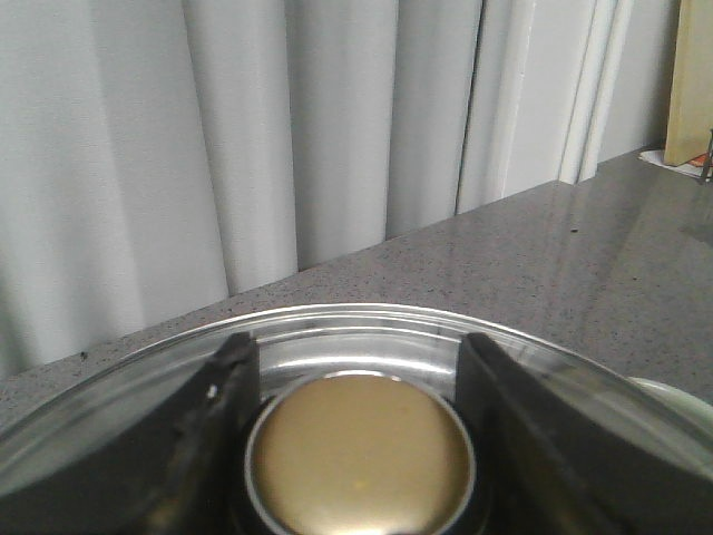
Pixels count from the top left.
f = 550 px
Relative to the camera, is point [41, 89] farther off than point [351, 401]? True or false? True.
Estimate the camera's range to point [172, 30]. About 36 cm.
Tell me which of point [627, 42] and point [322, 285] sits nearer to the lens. Point [322, 285].
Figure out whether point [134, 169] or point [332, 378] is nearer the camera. Point [332, 378].
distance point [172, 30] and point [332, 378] About 32 cm.
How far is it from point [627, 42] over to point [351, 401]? About 80 cm.
